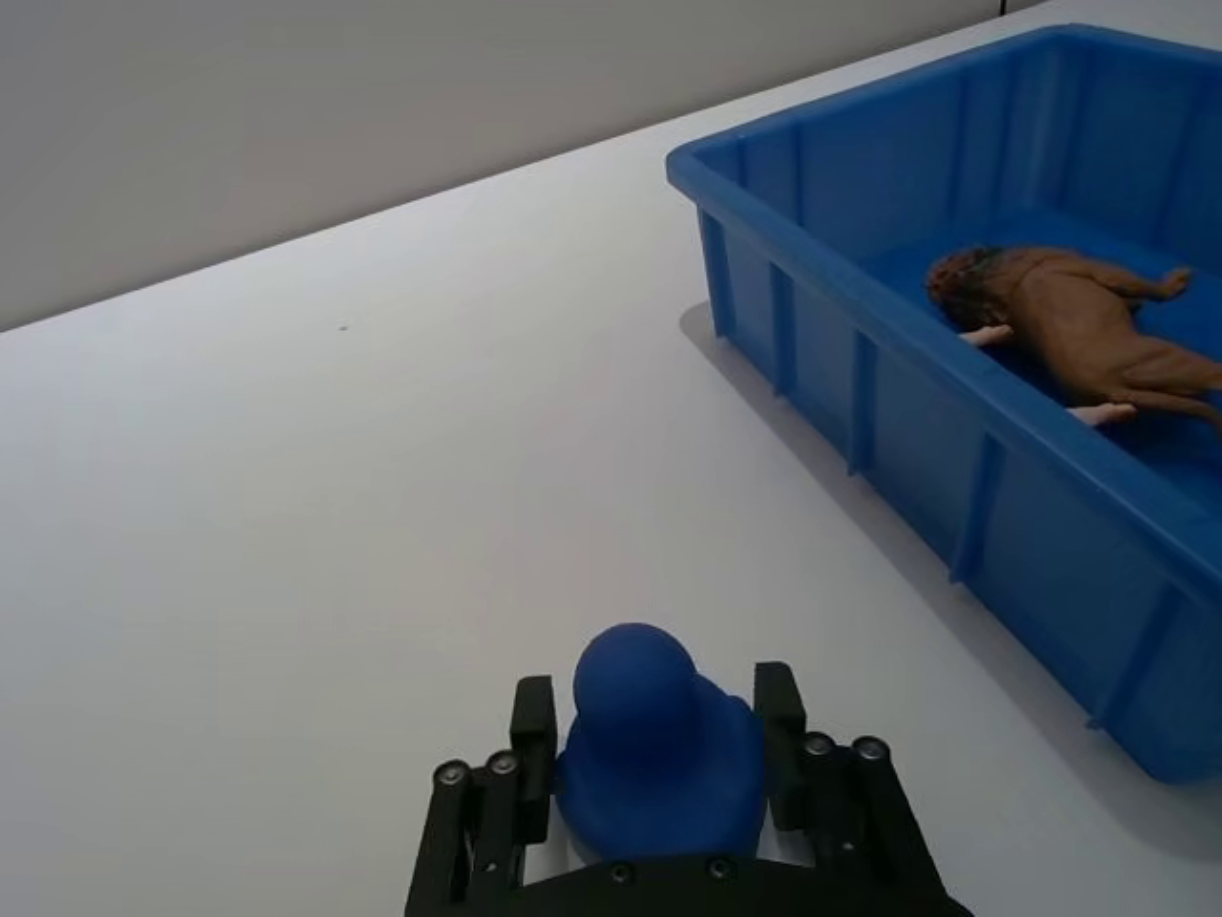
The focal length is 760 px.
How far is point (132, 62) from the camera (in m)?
0.38
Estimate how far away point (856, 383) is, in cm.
19.8
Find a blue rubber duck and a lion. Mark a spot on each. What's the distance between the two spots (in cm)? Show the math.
Blue rubber duck: pixel (652, 765), depth ≈ 14.8 cm
Lion: pixel (1087, 335), depth ≈ 21.2 cm
Difference in the image plane ≈ 15.8 cm
Depth difference = 21.2 − 14.8 = 6.4 cm
Distance = √(difference in the image plane² + depth difference²) = √(15.8² + 6.4²) = 17.0 cm
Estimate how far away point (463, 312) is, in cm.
34.0
